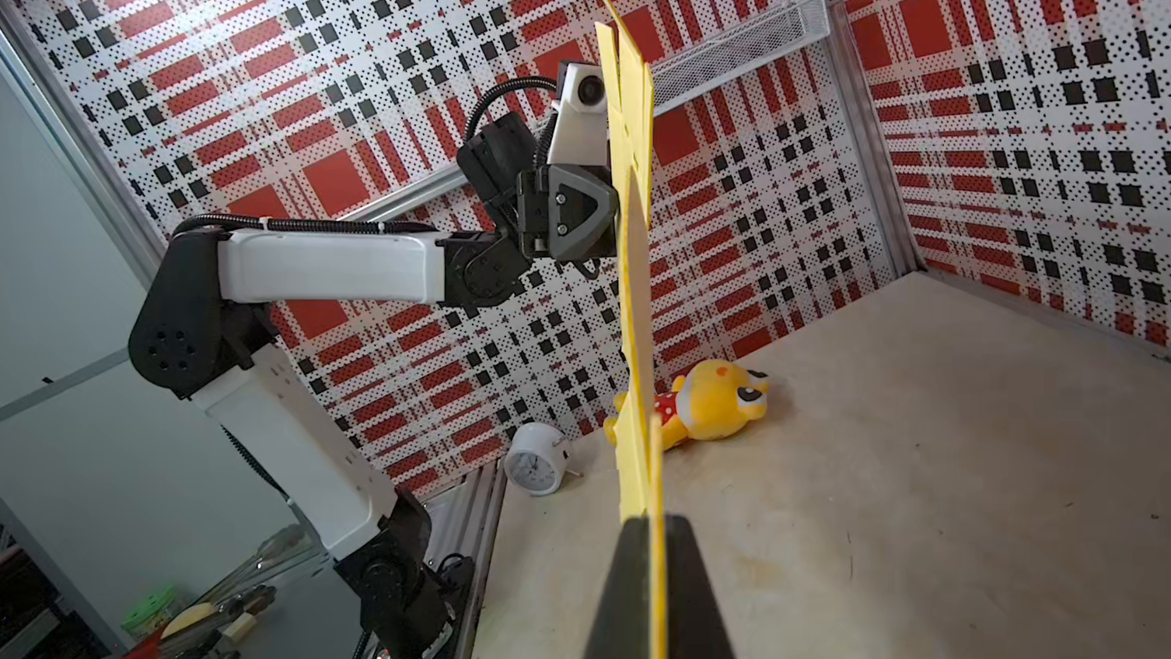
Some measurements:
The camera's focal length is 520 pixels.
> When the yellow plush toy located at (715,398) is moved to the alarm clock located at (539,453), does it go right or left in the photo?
left
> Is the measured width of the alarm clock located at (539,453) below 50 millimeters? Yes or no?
No
